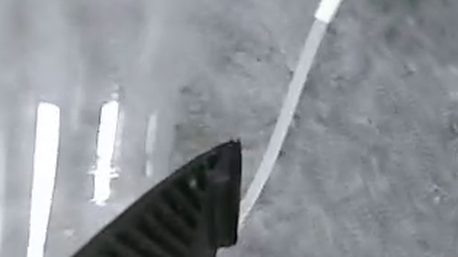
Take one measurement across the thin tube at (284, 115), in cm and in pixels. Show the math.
Real size ≈ 6.1 cm
Edge pixels: (240, 227), (322, 22)
Size in pixels = √((322 − 240)² + (227 − 22)²) = 221 px
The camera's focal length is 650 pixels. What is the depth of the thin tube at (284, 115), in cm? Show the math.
Depth = focal length × real size ÷ size in pixels = 650 × 6.1 ÷ 221 = 17.9 cm
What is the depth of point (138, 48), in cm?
17.0
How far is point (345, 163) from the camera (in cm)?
17.5
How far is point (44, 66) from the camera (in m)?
0.17
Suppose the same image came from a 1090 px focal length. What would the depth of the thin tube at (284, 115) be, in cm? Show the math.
Depth = focal length × real size ÷ size in pixels = 1090 × 6.1 ÷ 221 = 30.1 cm
